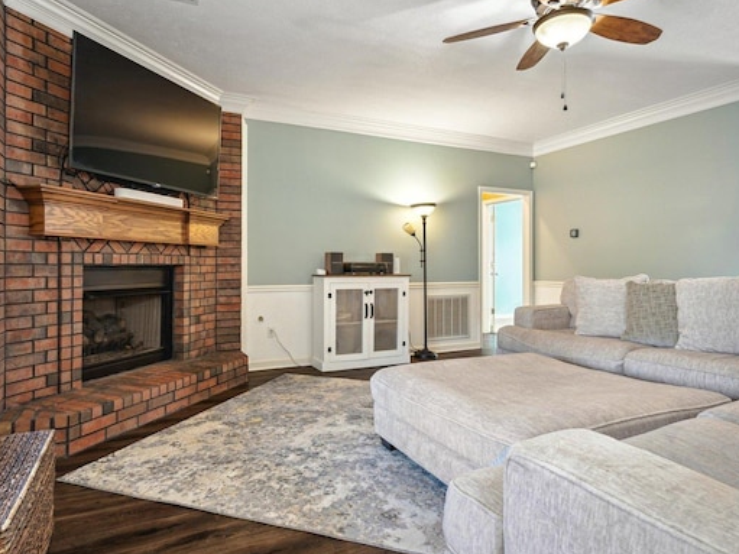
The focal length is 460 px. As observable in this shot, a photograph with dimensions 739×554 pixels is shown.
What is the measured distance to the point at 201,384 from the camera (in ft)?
10.8

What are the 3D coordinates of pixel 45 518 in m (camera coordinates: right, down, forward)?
(-1.05, 0.78, 1.49)

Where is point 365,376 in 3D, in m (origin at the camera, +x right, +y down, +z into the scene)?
(-0.04, 0.87, 4.04)

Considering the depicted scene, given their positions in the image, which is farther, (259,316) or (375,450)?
(259,316)

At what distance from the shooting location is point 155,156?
3.11 m

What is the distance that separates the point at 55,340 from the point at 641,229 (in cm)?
494

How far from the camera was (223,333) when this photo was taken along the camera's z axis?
13.1 feet

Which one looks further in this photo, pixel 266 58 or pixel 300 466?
pixel 266 58

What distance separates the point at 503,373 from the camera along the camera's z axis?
226 cm

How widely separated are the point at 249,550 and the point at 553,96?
4.02 metres

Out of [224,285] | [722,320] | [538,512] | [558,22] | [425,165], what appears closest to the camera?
[538,512]

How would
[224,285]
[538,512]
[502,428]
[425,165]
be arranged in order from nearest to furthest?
[538,512], [502,428], [224,285], [425,165]

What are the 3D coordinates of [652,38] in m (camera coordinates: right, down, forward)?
(1.47, -1.24, 2.39)

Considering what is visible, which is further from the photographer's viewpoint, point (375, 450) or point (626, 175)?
point (626, 175)

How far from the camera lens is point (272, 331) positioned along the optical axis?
433 cm

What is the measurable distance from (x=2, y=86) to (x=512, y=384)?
2.96 metres

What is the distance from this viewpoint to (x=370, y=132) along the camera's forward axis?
474 centimetres

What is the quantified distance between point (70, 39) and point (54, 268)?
1383mm

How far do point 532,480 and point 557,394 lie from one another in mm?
1163

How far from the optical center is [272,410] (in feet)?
10.1

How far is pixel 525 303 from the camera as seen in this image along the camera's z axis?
5881mm

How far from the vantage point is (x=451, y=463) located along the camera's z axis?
180 centimetres

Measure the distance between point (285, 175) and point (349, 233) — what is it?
2.78 feet
